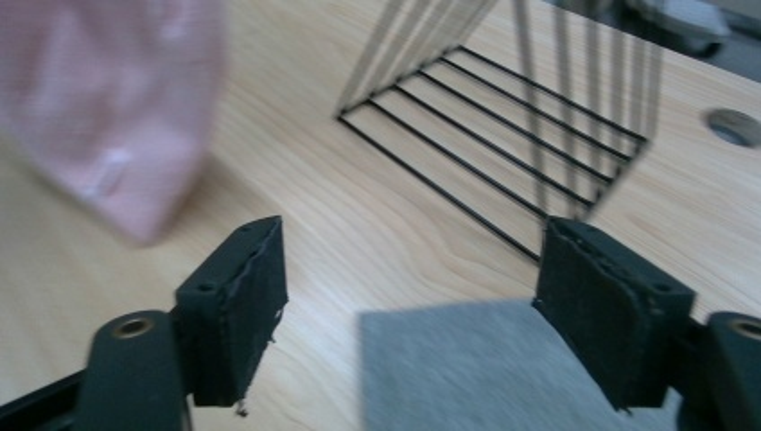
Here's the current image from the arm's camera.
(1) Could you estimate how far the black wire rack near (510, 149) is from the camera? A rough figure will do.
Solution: About 298 mm.
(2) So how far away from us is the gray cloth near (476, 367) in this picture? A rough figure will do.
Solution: About 196 mm.
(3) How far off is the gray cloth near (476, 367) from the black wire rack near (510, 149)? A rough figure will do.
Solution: About 170 mm.
